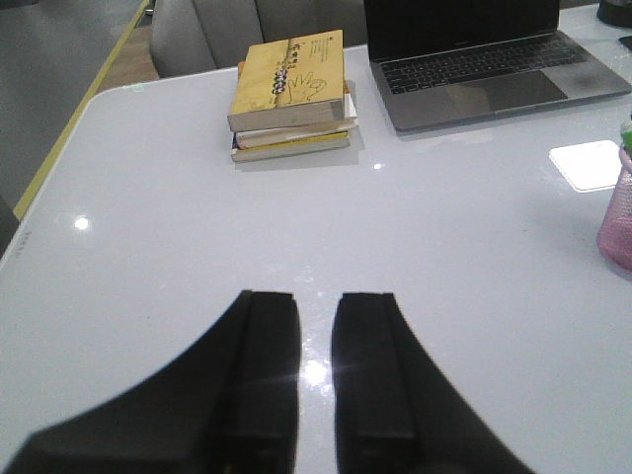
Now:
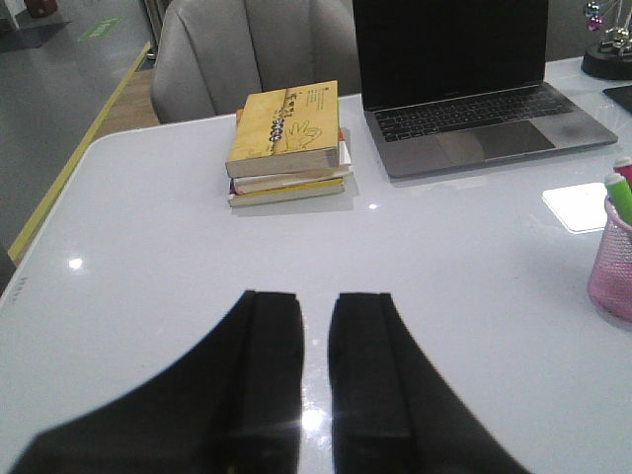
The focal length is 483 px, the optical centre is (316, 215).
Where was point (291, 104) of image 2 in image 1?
[294, 55]
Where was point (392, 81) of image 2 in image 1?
[399, 30]
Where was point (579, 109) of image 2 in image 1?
[593, 58]
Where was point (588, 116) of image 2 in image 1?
[602, 65]
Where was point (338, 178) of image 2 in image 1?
[343, 131]
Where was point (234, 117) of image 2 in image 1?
[236, 69]
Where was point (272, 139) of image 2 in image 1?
[274, 92]
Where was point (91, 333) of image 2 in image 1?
[97, 287]
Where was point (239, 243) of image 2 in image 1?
[243, 198]
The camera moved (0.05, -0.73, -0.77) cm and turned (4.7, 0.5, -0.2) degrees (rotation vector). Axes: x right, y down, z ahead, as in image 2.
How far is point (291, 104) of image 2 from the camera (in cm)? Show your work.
Same point in image 1: (294, 55)
Lens distortion: small
Without the rotation = (294, 55) rotated by (-4.7, -0.5, 0.2) degrees = (291, 98)
Disparity in y = 98 - 104 = -6 px, too small to triangulate
Estimated depth ≈ 72.2 cm
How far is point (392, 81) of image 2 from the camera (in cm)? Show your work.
Same point in image 1: (399, 30)
Lens distortion: small
Without the rotation = (399, 30) rotated by (-4.7, -0.5, 0.2) degrees = (393, 75)
Disparity in y = 75 - 81 = -6 px, too small to triangulate
Estimated depth ≈ 78.0 cm
